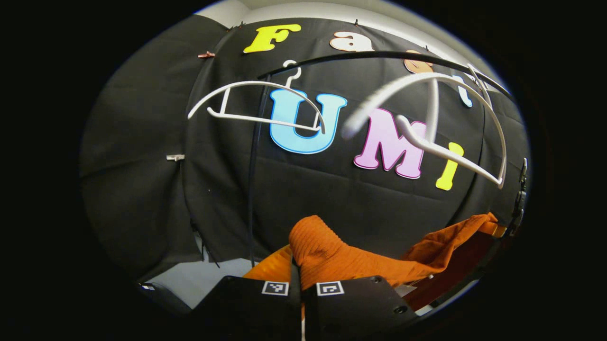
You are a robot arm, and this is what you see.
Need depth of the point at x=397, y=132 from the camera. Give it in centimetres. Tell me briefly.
About 53.2 centimetres.
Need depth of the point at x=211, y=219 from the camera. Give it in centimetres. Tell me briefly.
About 82.4 centimetres.
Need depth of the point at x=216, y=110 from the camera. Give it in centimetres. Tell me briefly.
About 66.3 centimetres.
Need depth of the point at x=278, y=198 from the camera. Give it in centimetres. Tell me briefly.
About 71.3 centimetres.
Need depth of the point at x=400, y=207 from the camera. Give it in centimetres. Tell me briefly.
About 60.3 centimetres.
